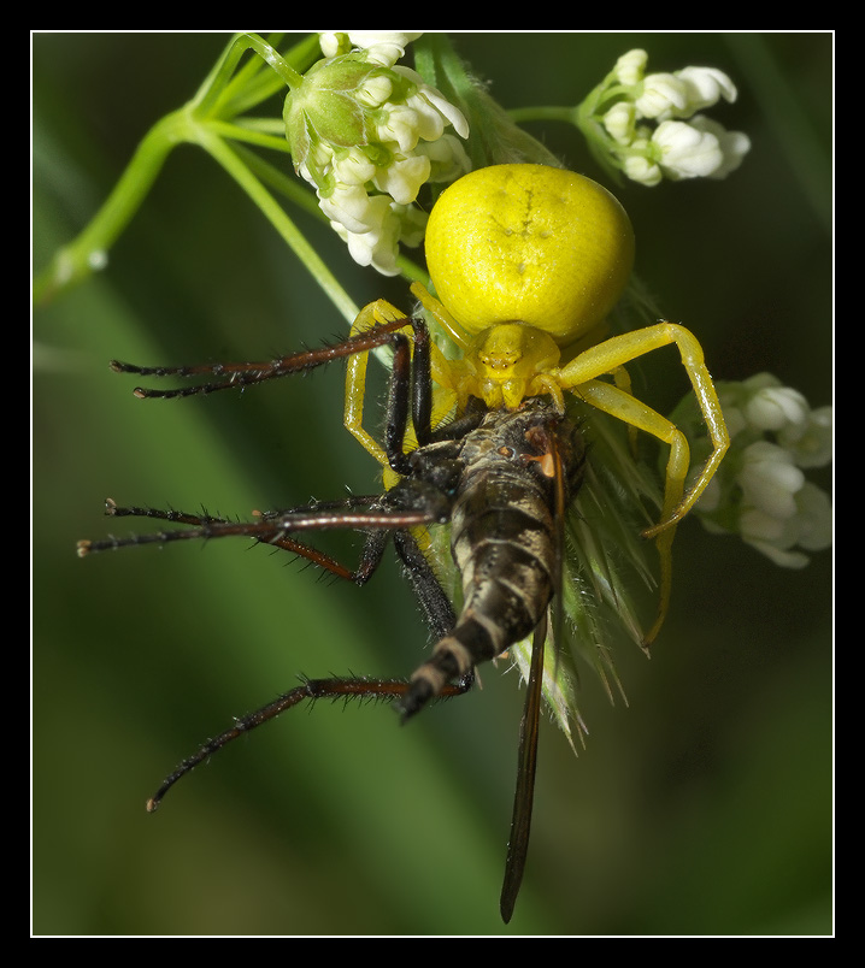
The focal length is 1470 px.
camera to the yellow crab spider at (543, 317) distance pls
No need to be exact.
5 centimeters.

